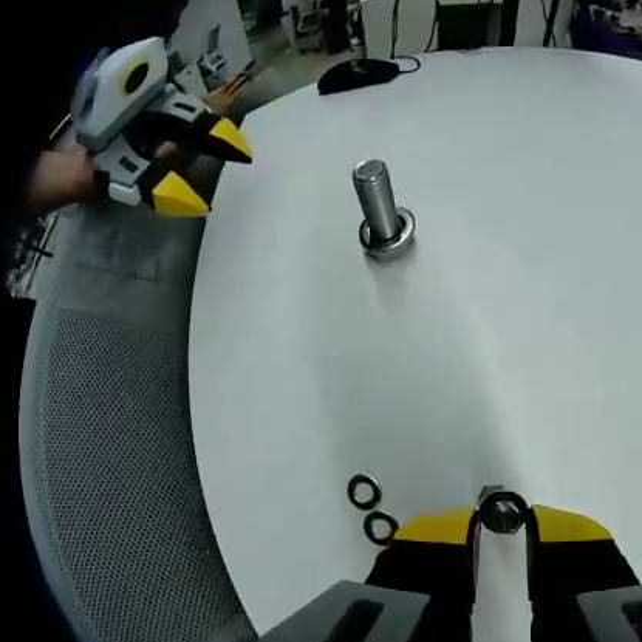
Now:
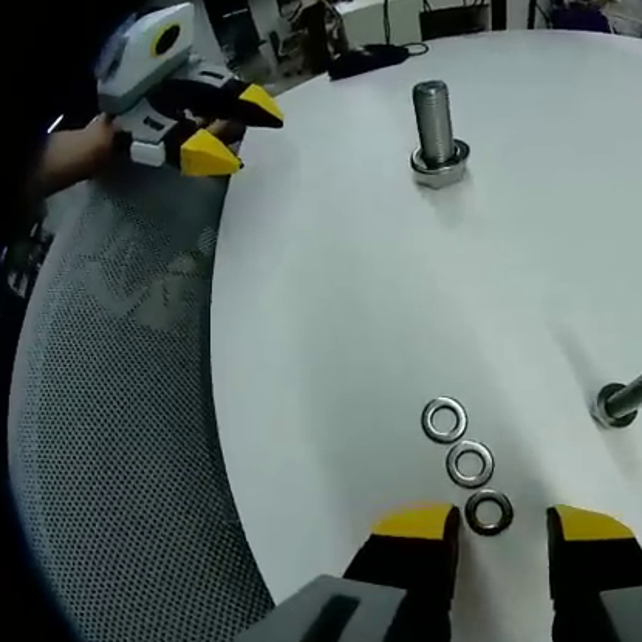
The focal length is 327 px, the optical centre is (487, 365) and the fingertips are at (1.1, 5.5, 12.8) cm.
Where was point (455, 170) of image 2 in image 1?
[400, 247]
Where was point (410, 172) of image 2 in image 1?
[359, 242]
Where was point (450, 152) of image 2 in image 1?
[394, 230]
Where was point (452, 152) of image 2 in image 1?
[395, 230]
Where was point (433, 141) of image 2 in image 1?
[377, 219]
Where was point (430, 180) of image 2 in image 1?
[376, 254]
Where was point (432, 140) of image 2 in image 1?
[376, 218]
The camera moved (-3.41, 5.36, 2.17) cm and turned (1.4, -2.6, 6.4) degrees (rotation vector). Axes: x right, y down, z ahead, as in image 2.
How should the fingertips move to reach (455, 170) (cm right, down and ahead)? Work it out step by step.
Same point in image 1: (400, 247)
Lens distortion: too large to triangulate
Depth ≈ 16.9 cm
Right of the camera ≈ -1.9 cm
Down from the camera ≈ -11.6 cm
Offset = (right, down, depth) − fingertips = (-1.9, -11.6, 16.9) − (1.1, 5.5, 12.8) = (-3.0, -17.1, 4.1) cm
Would closing now pinch that exact spot? no
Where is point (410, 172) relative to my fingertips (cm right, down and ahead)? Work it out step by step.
Same point in image 1: (359, 242)
Lens distortion: too large to triangulate
Depth ≈ 18.9 cm
Right of the camera ≈ -5.2 cm
Down from the camera ≈ -13.1 cm
Offset = (right, down, depth) − fingertips = (-5.2, -13.1, 18.9) − (1.1, 5.5, 12.8) = (-6.3, -18.6, 6.1) cm
Would closing now pinch that exact spot? no
